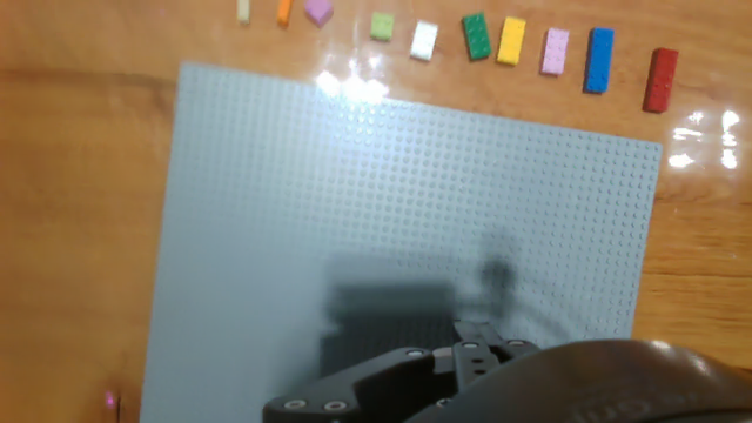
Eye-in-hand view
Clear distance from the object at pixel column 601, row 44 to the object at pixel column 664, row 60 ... 1.3 inches
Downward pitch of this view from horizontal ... 86 deg
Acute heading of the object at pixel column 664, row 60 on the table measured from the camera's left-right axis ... 82 deg
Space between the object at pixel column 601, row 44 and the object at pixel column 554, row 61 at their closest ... 0.7 inches
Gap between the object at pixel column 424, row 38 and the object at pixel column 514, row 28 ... 1.9 inches
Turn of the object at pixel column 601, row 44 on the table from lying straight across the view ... 85 deg
